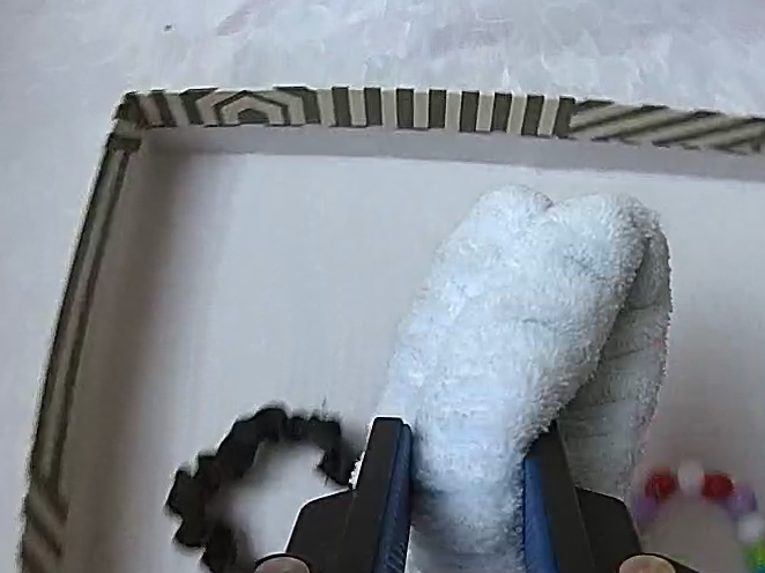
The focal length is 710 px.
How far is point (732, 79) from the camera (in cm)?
27.3
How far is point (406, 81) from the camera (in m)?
0.262
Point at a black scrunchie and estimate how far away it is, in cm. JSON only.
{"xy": [207, 530], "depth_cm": 17.7}
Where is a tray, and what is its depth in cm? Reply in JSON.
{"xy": [258, 238], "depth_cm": 22.8}
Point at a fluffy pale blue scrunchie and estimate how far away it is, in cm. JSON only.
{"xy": [540, 317], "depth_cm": 12.0}
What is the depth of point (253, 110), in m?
0.220
